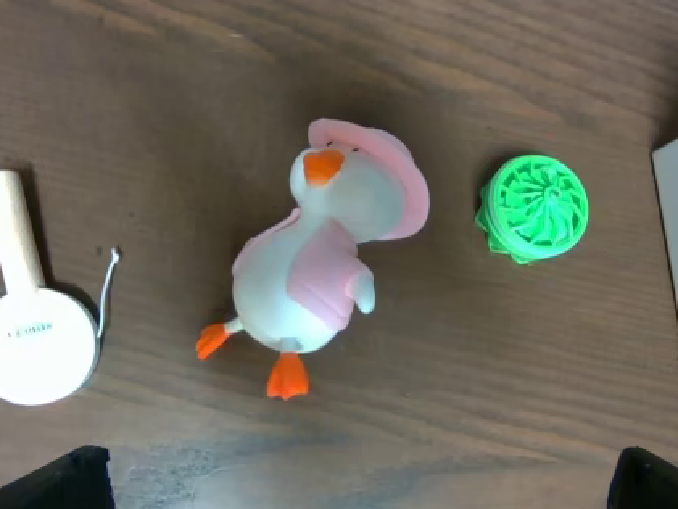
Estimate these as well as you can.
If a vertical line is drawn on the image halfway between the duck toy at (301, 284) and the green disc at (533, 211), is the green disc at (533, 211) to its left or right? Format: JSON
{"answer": "right"}
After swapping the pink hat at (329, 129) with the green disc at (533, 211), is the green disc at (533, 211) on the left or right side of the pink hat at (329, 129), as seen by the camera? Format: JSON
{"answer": "left"}
